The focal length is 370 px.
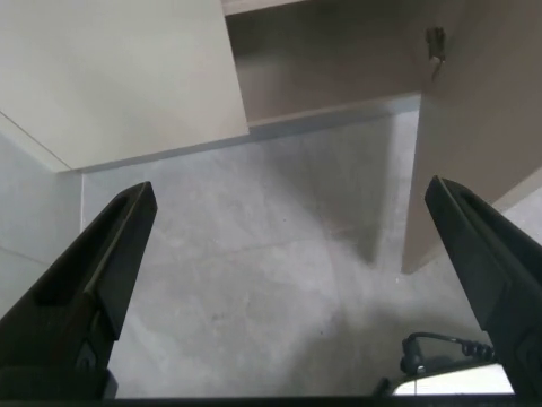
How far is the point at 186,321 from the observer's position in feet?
2.47

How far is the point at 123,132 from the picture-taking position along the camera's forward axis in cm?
70.4

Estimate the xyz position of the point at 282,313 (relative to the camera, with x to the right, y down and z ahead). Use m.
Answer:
(0.023, 0.226, 0.750)

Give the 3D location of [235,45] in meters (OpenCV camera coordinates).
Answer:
(-0.082, -0.358, 0.833)

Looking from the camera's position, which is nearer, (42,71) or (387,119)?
(42,71)

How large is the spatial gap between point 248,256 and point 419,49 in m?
0.55

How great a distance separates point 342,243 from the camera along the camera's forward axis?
805 millimetres

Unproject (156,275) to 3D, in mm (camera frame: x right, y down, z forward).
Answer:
(-250, 156, 789)

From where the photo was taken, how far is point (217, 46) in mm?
568

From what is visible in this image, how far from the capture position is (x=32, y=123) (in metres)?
0.63

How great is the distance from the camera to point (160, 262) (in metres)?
0.80

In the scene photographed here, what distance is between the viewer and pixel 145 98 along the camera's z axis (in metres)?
0.64

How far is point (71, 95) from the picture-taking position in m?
0.59

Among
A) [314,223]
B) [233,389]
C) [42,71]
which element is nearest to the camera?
[42,71]

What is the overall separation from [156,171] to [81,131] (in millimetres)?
229

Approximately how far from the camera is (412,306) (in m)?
0.75

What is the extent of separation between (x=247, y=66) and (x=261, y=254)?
0.42 metres

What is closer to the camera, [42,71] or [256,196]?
[42,71]

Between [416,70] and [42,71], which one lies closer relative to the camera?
[42,71]

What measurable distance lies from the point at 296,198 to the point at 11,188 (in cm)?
56.1

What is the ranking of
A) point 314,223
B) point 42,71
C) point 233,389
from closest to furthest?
point 42,71
point 233,389
point 314,223

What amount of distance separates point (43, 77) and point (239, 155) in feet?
1.47

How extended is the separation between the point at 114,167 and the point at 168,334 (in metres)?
0.42
